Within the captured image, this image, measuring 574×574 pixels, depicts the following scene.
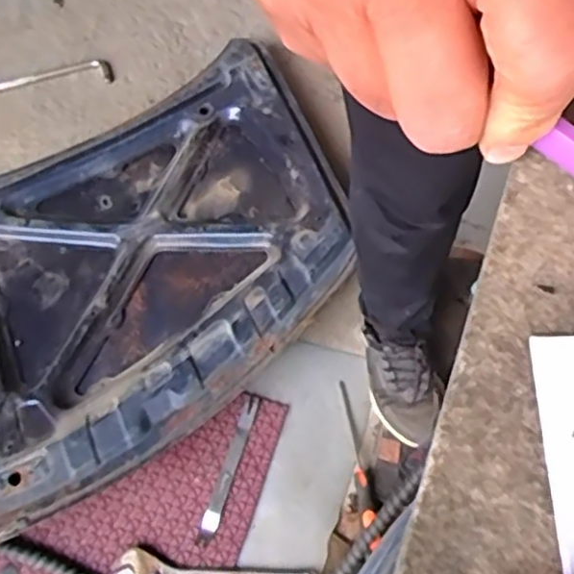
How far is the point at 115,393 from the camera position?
3.690ft

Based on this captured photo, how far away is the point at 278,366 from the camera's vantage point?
1.186m

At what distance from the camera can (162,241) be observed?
1289 millimetres

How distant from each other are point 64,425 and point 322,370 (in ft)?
1.363

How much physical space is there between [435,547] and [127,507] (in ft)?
3.298

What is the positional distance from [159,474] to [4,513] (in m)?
0.222

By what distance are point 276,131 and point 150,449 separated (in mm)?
656

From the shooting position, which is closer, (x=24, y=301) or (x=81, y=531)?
(x=81, y=531)

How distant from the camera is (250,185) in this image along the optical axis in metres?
1.341

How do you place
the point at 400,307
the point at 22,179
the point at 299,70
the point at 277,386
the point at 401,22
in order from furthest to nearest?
the point at 299,70
the point at 22,179
the point at 277,386
the point at 400,307
the point at 401,22

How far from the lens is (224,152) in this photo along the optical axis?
54.81 inches

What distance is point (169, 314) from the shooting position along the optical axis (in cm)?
121.9

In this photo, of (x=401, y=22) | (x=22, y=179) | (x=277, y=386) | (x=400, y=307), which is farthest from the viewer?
(x=22, y=179)

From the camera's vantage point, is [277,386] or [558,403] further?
[277,386]

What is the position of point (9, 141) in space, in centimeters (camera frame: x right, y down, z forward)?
(-57.7, -30.2, 147.0)

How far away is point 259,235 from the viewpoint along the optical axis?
4.102 ft

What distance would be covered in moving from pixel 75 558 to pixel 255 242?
571 mm

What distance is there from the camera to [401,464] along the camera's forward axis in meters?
1.101

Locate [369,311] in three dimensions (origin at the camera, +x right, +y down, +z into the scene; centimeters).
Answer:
(12.7, 3.8, 107.4)

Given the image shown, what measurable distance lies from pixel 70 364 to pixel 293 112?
65.1cm

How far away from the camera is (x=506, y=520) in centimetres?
17.0

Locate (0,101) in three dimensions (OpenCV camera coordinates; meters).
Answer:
(-0.615, -0.399, 1.516)

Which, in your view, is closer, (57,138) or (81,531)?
(81,531)
